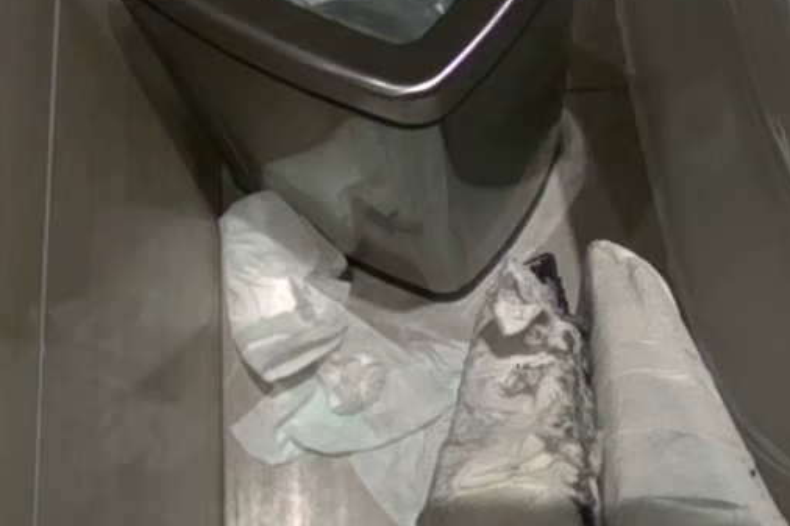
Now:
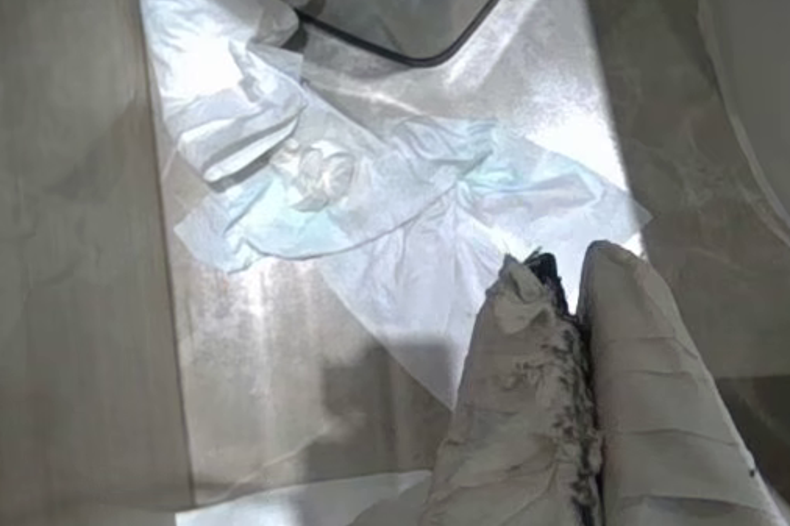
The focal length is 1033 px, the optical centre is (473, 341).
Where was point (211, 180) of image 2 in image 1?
[267, 382]
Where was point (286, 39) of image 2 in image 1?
[337, 275]
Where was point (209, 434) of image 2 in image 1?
out of view
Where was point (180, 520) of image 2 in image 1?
out of view
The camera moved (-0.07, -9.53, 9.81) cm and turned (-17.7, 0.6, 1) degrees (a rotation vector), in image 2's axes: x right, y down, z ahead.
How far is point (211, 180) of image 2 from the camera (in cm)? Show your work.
Same point in image 1: (267, 382)
Lens distortion: small
With the camera's turn undone = (267, 382) rotated by (17.7, -0.6, -1) degrees = (246, 60)
Disparity in y = 60 − 180 = -120 px
Pixels from centre = 60 − 341 = -281 px
Depth = (focal length × move down − pixels from centre × move ahead) / disparity = (1033 × (-9.53) − (-281) × 9.81) / (-120) = (-9844.49 − (-2756.61)) / (-120) = -7087.88 / (-120) = 59.1 cm
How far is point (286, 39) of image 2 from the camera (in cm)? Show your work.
Same point in image 1: (337, 275)
Lens distortion: small
With the camera's turn undone = (337, 275) rotated by (17.7, -0.6, -1) degrees = (312, -60)
Disparity in y = -60 − 39 = -99 px
Pixels from centre = -60 − 341 = -401 px
Depth = (focal length × move down − pixels from centre × move ahead) / disparity = (1033 × (-9.53) − (-401) × 9.81) / (-99) = (-9844.49 − (-3933.81)) / (-99) = -5910.68 / (-99) = 59.7 cm
